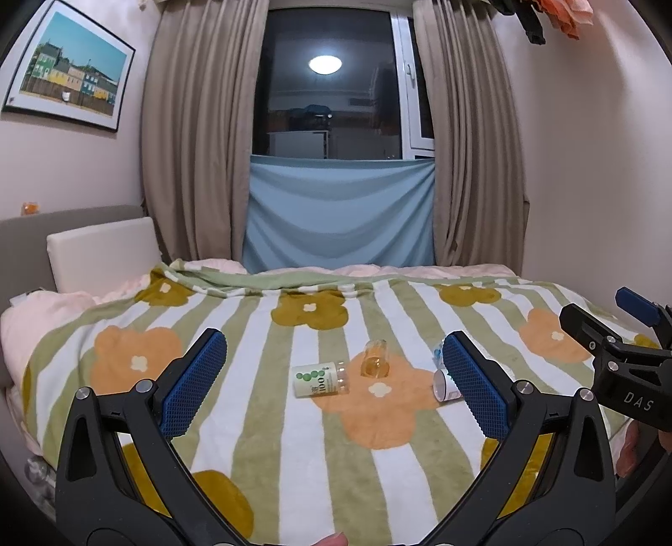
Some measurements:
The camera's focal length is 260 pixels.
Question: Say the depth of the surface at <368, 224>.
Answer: 1381 millimetres.

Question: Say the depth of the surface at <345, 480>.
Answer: 256 millimetres.

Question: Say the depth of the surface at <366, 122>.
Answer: 1337 millimetres.

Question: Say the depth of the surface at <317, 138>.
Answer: 1349 millimetres.

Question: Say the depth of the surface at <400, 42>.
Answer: 1152 millimetres.

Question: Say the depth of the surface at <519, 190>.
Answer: 1160 millimetres.

